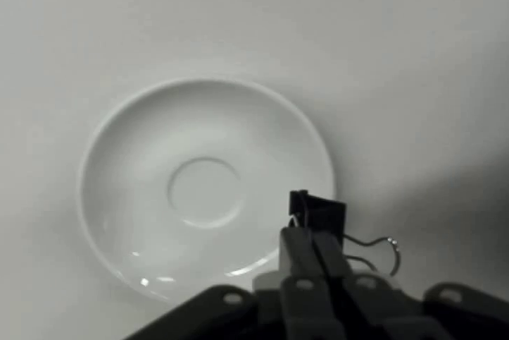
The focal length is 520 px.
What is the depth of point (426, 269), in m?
0.275
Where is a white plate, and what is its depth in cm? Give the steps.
Location: (205, 117)
Endpoints: (118, 278), (275, 93)
Size in the image = sqrt((275 - 118)**2 + (278 - 93)**2) = 243 px
Actual size ~ 11.5 cm
Distance from the camera = focal length * actual size / size in the image = 520 * 11.5 / 243 = 24.6 cm
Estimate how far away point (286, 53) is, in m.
0.225
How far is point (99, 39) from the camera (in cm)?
22.3
